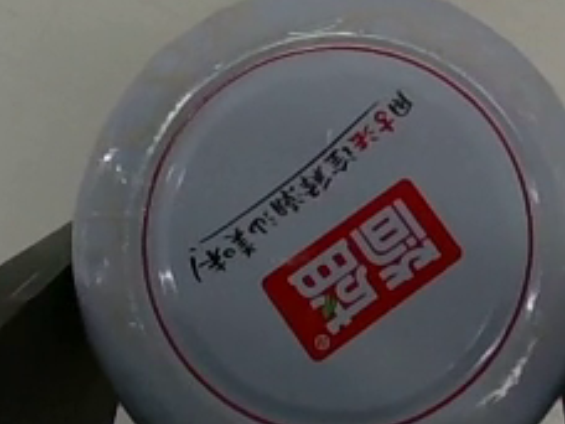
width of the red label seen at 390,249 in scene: 1.1cm
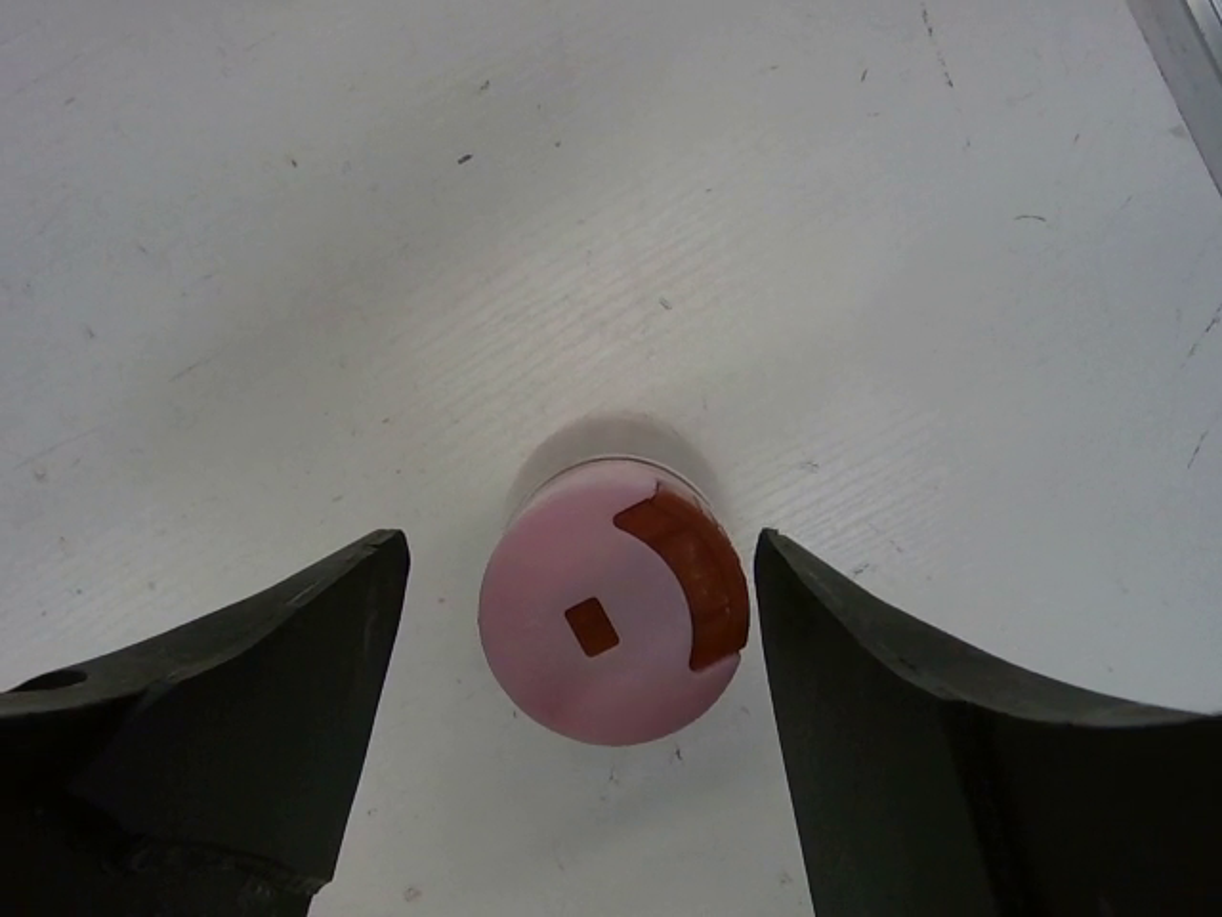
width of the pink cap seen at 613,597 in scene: 4.5cm
